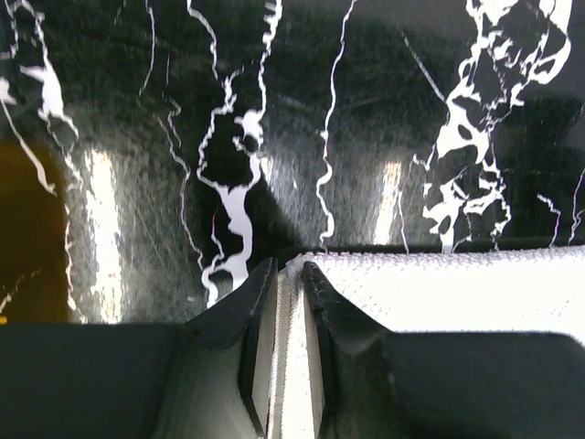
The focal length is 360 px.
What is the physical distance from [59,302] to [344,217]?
0.117 metres

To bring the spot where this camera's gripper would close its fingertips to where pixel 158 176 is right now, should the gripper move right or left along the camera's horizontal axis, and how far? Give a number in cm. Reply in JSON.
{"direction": "left", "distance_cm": 4.7}

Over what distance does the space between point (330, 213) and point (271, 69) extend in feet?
0.201

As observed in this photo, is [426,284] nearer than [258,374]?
No

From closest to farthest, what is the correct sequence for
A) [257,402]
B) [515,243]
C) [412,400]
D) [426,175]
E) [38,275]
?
[412,400], [257,402], [38,275], [426,175], [515,243]

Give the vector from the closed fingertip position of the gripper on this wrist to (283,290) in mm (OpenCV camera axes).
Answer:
(-2, 9, 3)

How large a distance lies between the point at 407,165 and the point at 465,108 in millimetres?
35

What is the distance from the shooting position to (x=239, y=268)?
149 mm

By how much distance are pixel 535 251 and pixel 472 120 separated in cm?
8.3

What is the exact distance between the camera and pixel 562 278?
0.607ft

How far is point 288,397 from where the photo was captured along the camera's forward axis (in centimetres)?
16.6

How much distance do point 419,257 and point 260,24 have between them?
0.119 meters

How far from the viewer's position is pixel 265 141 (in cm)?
13.5

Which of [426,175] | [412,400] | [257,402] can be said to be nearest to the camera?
[412,400]

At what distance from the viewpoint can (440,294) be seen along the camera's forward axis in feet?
0.549

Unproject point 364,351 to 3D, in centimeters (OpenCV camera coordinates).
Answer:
(0.8, 1.4, 4.0)

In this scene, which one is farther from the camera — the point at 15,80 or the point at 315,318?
the point at 15,80

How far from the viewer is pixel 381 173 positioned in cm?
15.1

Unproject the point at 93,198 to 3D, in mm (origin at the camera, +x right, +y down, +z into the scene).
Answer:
(-71, -9, 126)

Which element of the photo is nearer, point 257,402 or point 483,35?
point 257,402

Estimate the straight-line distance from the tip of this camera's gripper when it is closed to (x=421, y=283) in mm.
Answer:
63

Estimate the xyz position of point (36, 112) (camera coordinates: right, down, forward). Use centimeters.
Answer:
(-8.3, -3.5, 11.3)

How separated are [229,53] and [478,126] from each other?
110 mm

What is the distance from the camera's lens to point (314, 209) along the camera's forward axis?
0.149 metres

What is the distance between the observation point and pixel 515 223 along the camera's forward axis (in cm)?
18.0

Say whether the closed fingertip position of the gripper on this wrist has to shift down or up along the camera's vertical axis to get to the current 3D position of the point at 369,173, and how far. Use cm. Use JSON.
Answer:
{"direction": "up", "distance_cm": 4.0}

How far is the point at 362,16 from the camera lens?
0.129m
